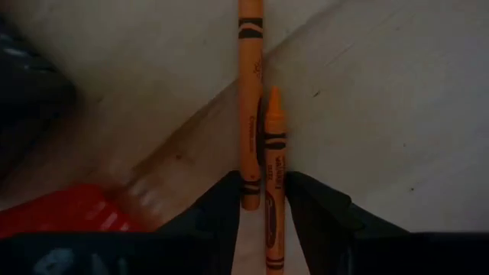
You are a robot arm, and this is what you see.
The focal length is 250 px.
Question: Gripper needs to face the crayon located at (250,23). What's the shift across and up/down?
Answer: Slide 0.3 inches to the left and 2.5 inches up.

